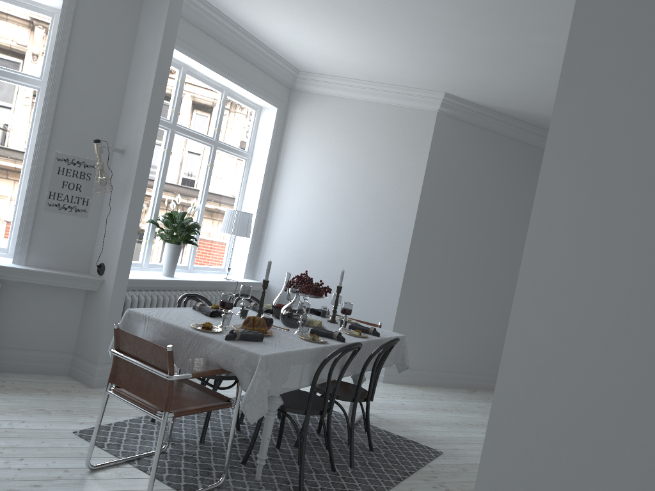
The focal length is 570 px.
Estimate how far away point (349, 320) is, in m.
4.811
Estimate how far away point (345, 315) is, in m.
4.237
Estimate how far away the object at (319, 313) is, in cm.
490.4
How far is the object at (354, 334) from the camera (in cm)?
418.4
